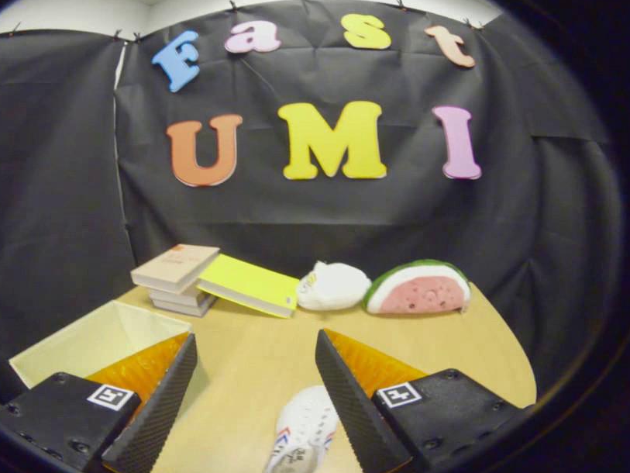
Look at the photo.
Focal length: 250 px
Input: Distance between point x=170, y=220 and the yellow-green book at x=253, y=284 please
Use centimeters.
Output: Roughly 55.7 cm
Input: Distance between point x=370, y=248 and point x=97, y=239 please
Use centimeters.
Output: Roughly 111.8 cm
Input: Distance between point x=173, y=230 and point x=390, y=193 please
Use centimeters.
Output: Roughly 86.9 cm
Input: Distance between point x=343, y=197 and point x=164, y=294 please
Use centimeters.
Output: Roughly 66.7 cm
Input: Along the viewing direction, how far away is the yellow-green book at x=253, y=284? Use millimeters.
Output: Roughly 629 mm
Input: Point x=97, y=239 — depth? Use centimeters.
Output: Roughly 75.3 cm
